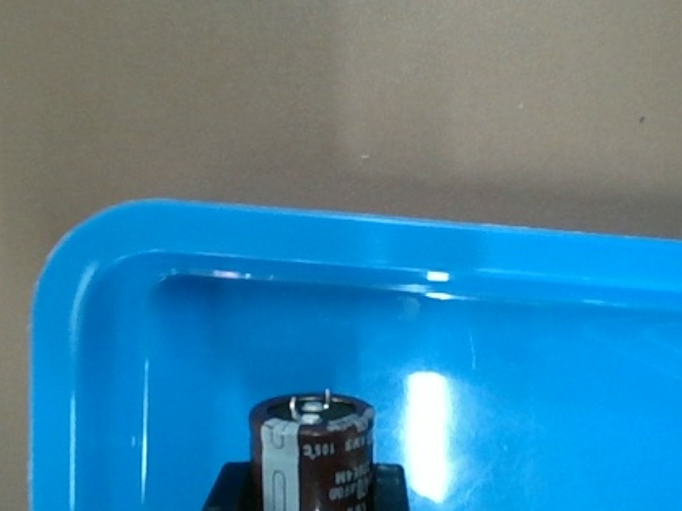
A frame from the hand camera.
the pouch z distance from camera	pouch not visible
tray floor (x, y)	<606, 427>
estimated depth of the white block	not visible
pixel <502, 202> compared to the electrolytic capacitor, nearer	the electrolytic capacitor
